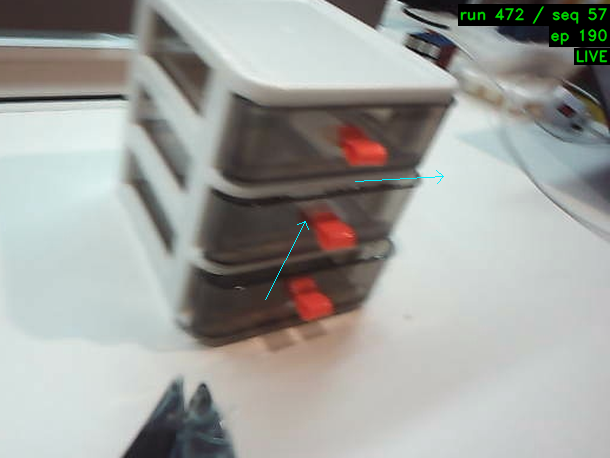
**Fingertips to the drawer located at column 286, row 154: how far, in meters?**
0.171 m

